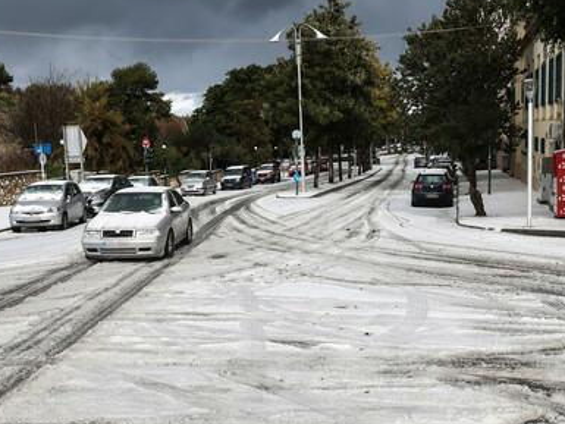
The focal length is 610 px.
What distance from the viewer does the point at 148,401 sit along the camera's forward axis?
5.23 m

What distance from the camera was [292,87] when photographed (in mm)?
38792

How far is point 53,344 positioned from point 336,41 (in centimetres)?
3379

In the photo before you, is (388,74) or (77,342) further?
(388,74)

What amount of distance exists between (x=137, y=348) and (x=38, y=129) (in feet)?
137

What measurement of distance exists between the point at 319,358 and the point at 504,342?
213 cm

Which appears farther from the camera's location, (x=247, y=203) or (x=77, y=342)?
(x=247, y=203)

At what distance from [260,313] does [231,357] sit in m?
1.90

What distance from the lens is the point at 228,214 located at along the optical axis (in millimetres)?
23734

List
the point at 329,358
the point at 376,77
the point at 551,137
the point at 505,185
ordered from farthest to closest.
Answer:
the point at 376,77 → the point at 505,185 → the point at 551,137 → the point at 329,358

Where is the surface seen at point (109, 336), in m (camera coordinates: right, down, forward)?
(-2.08, 1.50, 7.26)

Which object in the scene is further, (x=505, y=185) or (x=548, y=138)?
(x=505, y=185)

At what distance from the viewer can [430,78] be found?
29.3 meters

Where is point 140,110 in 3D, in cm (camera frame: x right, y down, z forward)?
(-1590, -1128, 6816)

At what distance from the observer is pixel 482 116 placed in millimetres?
20720

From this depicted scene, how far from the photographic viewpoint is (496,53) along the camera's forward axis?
27449 mm

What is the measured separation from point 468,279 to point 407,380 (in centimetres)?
511

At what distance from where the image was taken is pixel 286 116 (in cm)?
3913

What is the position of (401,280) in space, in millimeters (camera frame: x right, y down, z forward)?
(1997, 1165, 10409)

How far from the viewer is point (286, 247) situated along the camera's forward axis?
14.9 metres

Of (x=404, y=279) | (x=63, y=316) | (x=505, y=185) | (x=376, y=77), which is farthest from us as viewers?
(x=376, y=77)

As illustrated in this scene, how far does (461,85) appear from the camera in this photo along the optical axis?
82.2 feet

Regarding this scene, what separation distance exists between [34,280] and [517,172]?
37.6 meters
